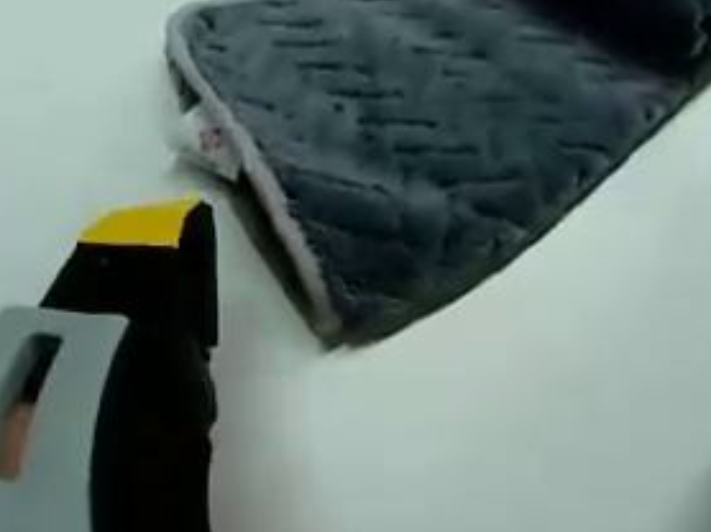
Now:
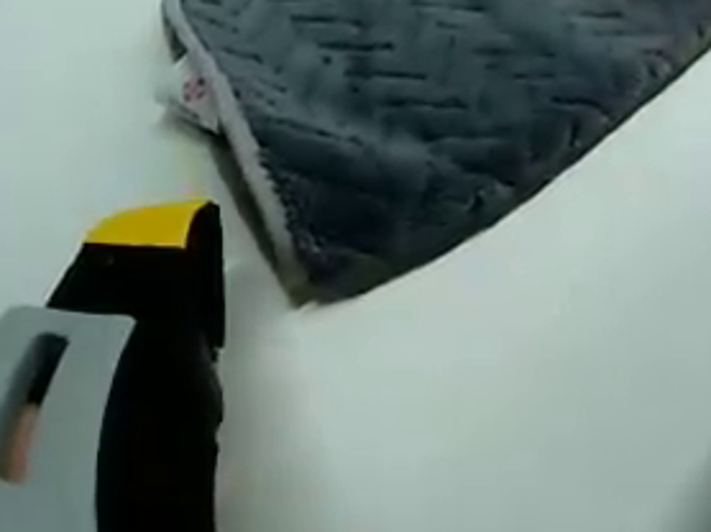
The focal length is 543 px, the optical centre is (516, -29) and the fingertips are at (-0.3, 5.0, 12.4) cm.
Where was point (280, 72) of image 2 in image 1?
[292, 120]
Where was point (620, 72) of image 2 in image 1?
[620, 117]
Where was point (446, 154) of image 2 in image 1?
[464, 200]
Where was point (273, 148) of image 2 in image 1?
[302, 199]
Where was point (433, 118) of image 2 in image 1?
[447, 165]
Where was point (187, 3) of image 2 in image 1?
[195, 50]
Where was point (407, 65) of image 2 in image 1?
[418, 112]
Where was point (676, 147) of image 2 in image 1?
[673, 188]
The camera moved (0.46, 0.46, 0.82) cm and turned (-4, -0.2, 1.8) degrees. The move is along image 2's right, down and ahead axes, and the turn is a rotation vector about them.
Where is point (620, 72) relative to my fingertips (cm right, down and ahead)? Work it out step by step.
Same point in image 1: (620, 117)
Lens distortion: small
Corrected for the turn = (620, 117) rotated by (4, 0.2, -1.8) degrees = (624, 74)
Shift in x = 624 - 620 = 4 px, too small to triangulate
Depth ≈ 20.8 cm
Right of the camera ≈ 4.1 cm
Down from the camera ≈ 4.0 cm
Offset = (right, down, depth) - fingertips = (4.1, 4.0, 20.8) - (-0.3, 5.0, 12.4) = (4.4, -1.0, 8.4) cm
Is that point where the fingertips would close? no
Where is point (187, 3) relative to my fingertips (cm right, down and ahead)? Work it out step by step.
Same point in image 1: (195, 50)
Lens distortion: too large to triangulate
Depth ≈ 18.3 cm
Right of the camera ≈ -12.7 cm
Down from the camera ≈ 1.3 cm
Offset = (right, down, depth) - fingertips = (-12.7, 1.3, 18.3) - (-0.3, 5.0, 12.4) = (-12.4, -3.7, 5.9) cm
Is that point where the fingertips would close? no
